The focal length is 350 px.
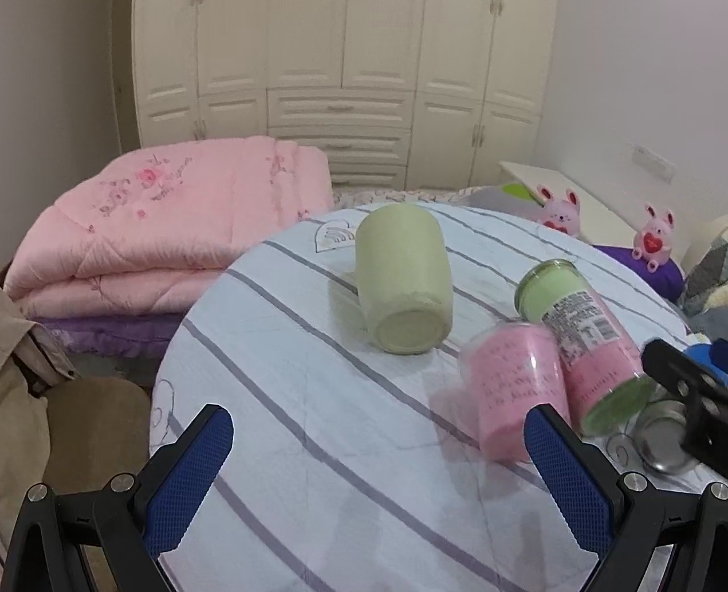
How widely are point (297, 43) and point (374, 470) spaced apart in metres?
1.898

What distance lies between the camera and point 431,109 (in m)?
1.724

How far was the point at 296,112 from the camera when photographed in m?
1.669

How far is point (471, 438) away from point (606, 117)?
171.3 centimetres

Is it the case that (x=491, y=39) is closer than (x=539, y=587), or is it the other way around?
(x=539, y=587)

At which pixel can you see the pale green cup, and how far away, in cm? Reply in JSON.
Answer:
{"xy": [404, 284], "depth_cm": 23.1}

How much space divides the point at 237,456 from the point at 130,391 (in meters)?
0.474

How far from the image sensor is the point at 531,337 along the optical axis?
194mm

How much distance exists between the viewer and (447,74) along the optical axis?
159.6cm

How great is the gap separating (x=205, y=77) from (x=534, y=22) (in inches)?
72.29

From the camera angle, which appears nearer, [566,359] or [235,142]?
[566,359]

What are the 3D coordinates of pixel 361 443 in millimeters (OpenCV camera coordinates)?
(-2, 88, 197)

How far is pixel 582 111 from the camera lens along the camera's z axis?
53.62 inches

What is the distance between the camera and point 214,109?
1590 millimetres

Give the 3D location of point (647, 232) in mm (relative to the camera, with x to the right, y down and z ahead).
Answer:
(725, -171, 680)

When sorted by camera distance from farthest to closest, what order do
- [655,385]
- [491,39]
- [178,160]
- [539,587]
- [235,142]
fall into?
[491,39]
[235,142]
[178,160]
[655,385]
[539,587]

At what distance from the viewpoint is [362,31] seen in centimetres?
143.1

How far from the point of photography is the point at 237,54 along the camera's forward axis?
4.678ft
